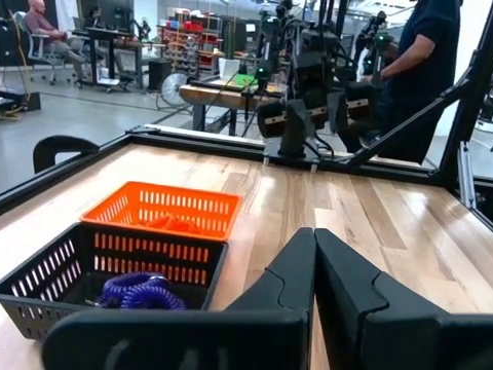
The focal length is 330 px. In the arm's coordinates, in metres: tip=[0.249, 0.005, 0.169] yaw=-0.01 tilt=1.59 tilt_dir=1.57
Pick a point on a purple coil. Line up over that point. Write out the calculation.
Purple coil: pixel (145, 297)
Going straight down, the gripper lands: below the image
Error right in the image ≈ -0.116 m
Error up in the image ≈ 0.144 m
Image right, in the arm's axes = (cos(yaw), sin(yaw)) = (cos(-0.01), sin(-0.01)) = (1.000, -0.010)
Image up, in the arm's axes = (-sin(yaw), cos(yaw)) = (0.010, 1.000)
Move = error right · image right + error up · image up = -0.116 · (1.000, -0.010) + 0.144 · (0.010, 1.000) = (-0.115, 0.145) m
Goal = tip + move = (0.249, 0.005) + (-0.115, 0.145) = (0.134, 0.150) m
Length of the move = √((-0.115)² + 0.145²) = 0.185 m
Lined up before the move (within 0.02 m)? 0.185 ≥ 0.02, so no
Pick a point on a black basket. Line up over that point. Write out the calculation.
Black basket: pixel (55, 282)
Going straight down, the gripper lands: below the image
Error right in the image ≈ -0.207 m
Error up in the image ≈ 0.162 m
Image right, in the arm's axes = (cos(yaw), sin(yaw)) = (cos(-0.01), sin(-0.01)) = (1.000, -0.010)
Image up, in the arm's axes = (-sin(yaw), cos(yaw)) = (0.010, 1.000)
Move = error right · image right + error up · image up = -0.207 · (1.000, -0.010) + 0.162 · (0.010, 1.000) = (-0.205, 0.164) m
Goal = tip + move = (0.249, 0.005) + (-0.205, 0.164) = (0.044, 0.169) m
Length of the move = √((-0.205)² + 0.164²) = 0.263 m
Lined up before the move (within 0.02 m)? 0.263 ≥ 0.02, so no
